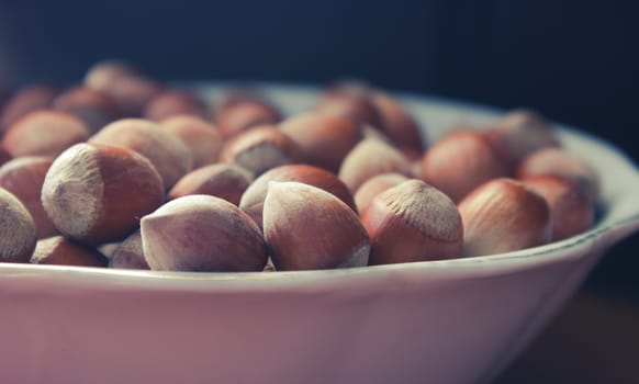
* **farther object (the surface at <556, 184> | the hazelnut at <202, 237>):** The surface at <556, 184>.
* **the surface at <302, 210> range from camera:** 0.22 m.
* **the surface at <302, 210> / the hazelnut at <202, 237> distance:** 0.02 m.
